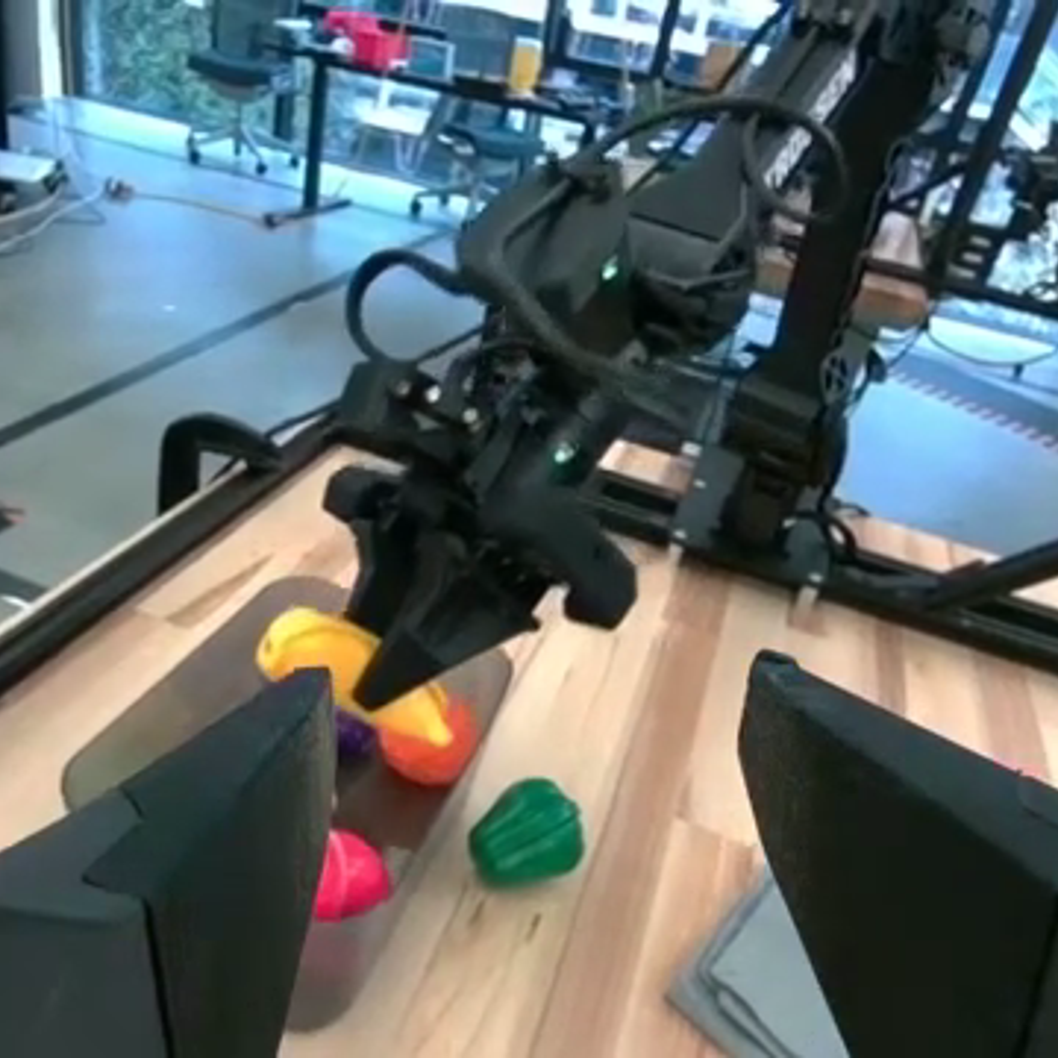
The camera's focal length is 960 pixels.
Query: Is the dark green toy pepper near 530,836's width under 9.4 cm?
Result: Yes.
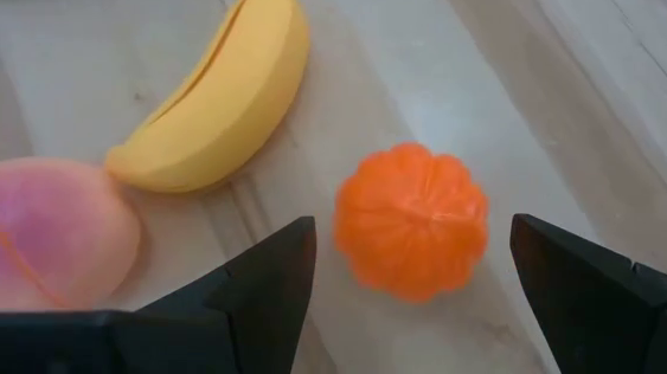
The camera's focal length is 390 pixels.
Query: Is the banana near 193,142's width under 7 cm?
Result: Yes.
